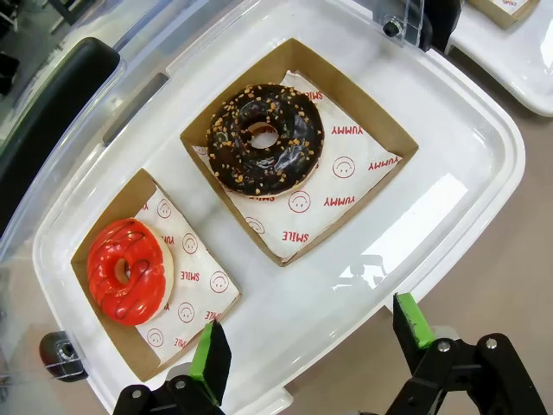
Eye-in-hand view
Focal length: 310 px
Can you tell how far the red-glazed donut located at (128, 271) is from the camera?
25.5 cm.
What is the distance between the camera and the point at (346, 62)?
24.7 cm.
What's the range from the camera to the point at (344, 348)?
23.0 cm.
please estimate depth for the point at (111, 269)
24.9 cm.
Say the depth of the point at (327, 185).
24.1 cm.
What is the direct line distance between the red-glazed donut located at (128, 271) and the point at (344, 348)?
19.6 cm.
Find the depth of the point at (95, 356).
25.7 cm.
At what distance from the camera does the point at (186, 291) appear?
25.2 cm.
